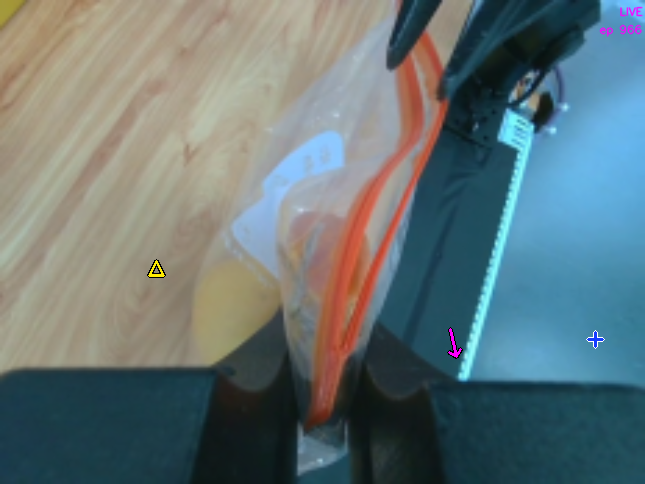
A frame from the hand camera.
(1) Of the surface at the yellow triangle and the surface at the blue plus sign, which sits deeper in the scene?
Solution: the surface at the blue plus sign
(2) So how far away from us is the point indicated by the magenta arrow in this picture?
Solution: about 39.3 centimeters
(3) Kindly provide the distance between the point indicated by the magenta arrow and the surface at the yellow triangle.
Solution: about 29.6 centimeters
